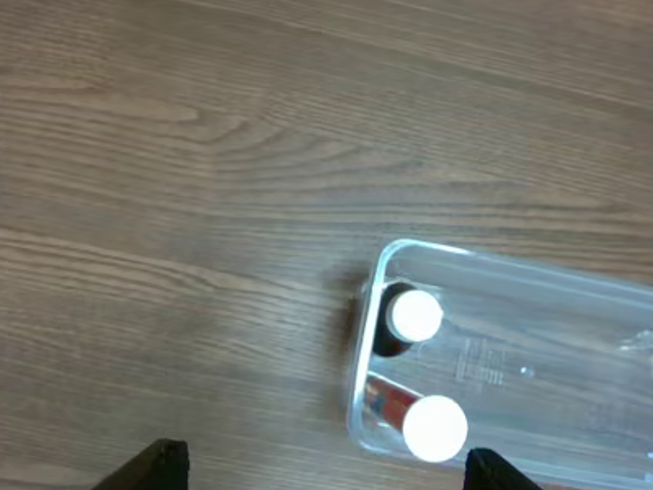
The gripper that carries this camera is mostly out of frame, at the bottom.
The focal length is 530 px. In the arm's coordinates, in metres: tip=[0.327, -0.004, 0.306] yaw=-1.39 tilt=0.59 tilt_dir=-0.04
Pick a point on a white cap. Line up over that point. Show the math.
White cap: at (436, 418)
Going straight down, the gripper lands at: (260, 373)
Gap right in the picture ≈ 0.087 m
Gap up in the picture ≈ -0.016 m
Picture right, in the arm's axes = (cos(yaw), sin(yaw)) = (cos(-1.39), sin(-1.39)) = (0.180, -0.984)
Picture up, in the arm's axes = (-sin(yaw), cos(yaw)) = (0.984, 0.180)
Move = gap right · picture right + gap up · picture up = 0.087 · (0.180, -0.984) + (-0.016) · (0.984, 0.180) = (0.000, -0.088) m
New position = tip + move = (0.327, -0.004) + (0.000, -0.088) = (0.327, -0.092) m
Length of the move = √(0.000² + (-0.088)²) = 0.088 m
Lined up to begin with (within 0.02 m)? 0.088 ≥ 0.02, so no
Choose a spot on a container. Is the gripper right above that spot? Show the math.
Container: at (639, 391)
Going straight down, the gripper lands at: (260, 373)
Gap right in the picture ≈ 0.317 m
Gap up in the picture ≈ -0.013 m
Picture right, in the arm's axes = (cos(yaw), sin(yaw)) = (cos(-1.39), sin(-1.39)) = (0.180, -0.984)
Picture up, in the arm's axes = (-sin(yaw), cos(yaw)) = (0.984, 0.180)
Move = gap right · picture right + gap up · picture up = 0.317 · (0.180, -0.984) + (-0.013) · (0.984, 0.180) = (0.044, -0.314) m
New position = tip + move = (0.327, -0.004) + (0.044, -0.314) = (0.371, -0.318) m
Length of the move = √(0.044² + (-0.314)²) = 0.317 m
Lined up (within 0.02 m)? 0.317 ≥ 0.02, so no
